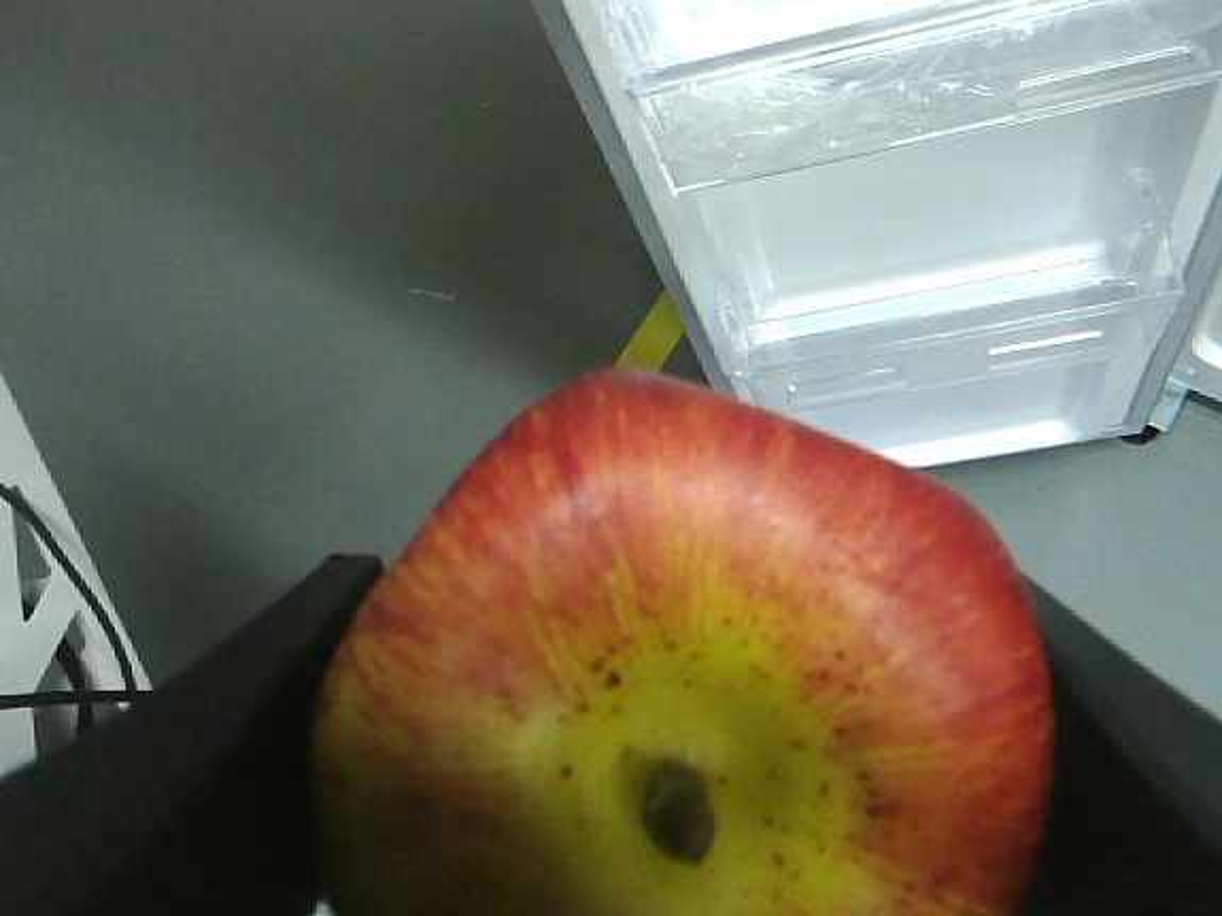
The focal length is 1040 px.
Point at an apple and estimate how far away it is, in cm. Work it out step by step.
Position in the image: (696, 659)
Opposite edges: (343, 642), (1042, 642)
Span in pixels = 1042 − 343 = 699 px
Physical span ≈ 6.2 cm
Depth = focal length × physical span ÷ span in pixels = 1040 × 6.2 ÷ 699 = 9.2 cm
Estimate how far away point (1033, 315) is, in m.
0.679
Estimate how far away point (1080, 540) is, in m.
1.020
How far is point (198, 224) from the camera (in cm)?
154.8
